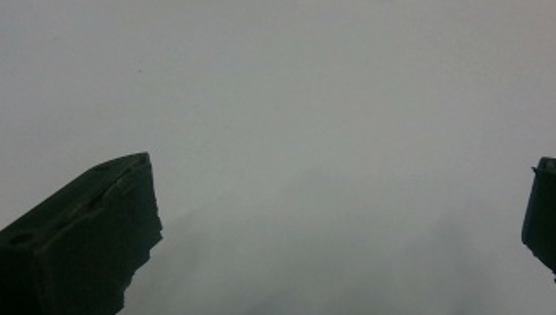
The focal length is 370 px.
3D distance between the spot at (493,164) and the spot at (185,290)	14 centimetres
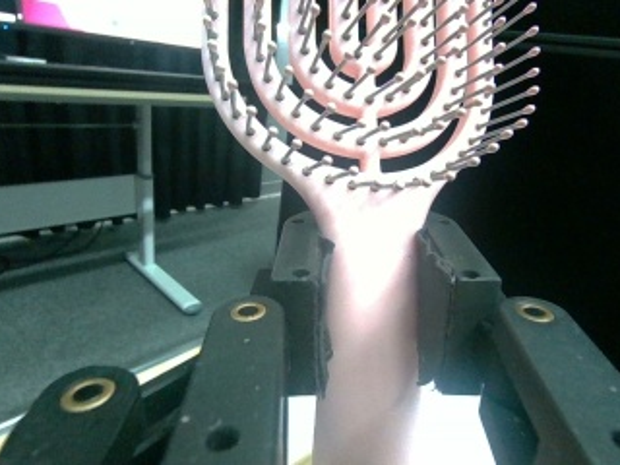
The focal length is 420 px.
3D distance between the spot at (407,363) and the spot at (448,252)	3 centimetres
